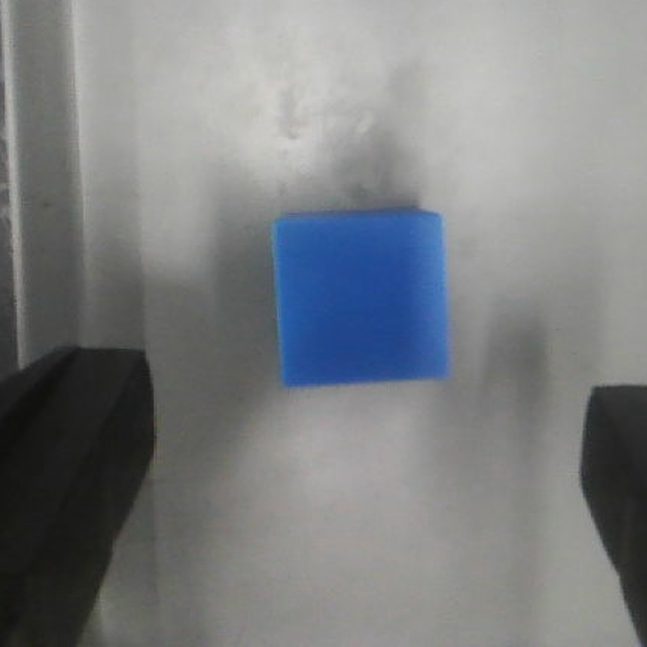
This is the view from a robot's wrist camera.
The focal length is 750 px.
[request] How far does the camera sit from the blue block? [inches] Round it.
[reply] 6 inches.
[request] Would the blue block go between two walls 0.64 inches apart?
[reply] No.
